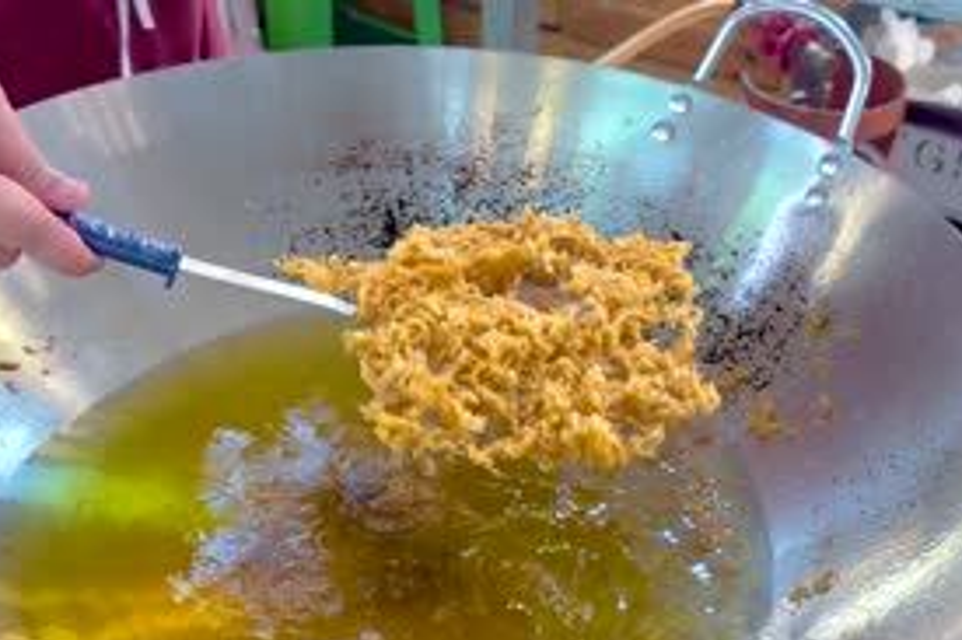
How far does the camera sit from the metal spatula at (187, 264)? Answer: 34.1 in, roughly.
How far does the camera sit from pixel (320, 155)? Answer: 41.5 in, roughly.
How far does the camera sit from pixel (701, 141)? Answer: 39.4 in, roughly.
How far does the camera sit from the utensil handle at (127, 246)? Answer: 32.9 in, roughly.
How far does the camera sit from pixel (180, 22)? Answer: 41.6 in, roughly.
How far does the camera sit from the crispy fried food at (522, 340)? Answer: 35.8 in, roughly.
